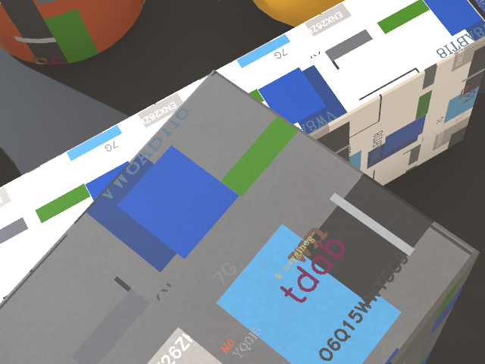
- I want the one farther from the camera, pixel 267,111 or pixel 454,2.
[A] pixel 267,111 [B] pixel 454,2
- B
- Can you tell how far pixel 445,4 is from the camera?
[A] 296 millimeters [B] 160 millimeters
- A
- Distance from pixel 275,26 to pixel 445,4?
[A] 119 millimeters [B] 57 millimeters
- A
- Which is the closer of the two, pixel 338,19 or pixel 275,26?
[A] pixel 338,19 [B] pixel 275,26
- A
